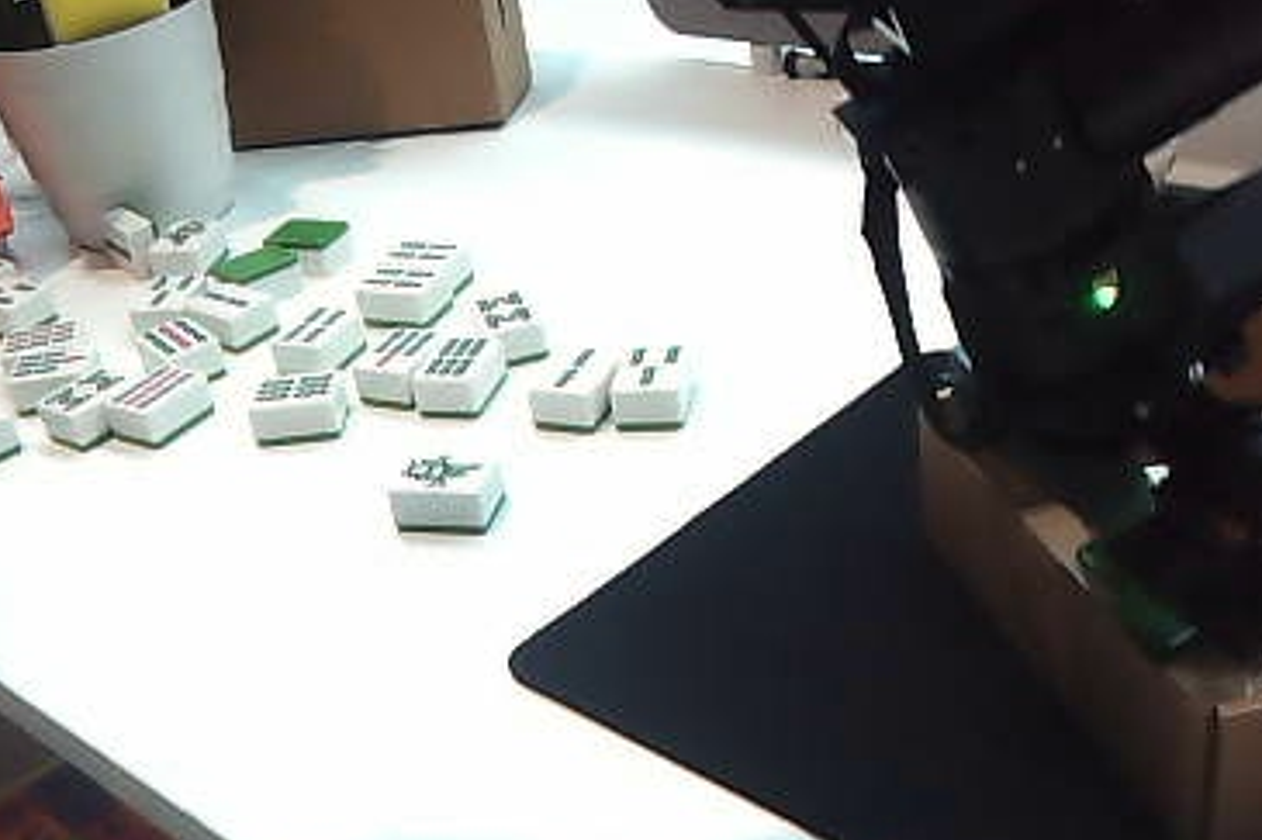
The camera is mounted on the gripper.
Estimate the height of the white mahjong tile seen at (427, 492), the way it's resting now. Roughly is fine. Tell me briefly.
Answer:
Its top is 1 inch up.
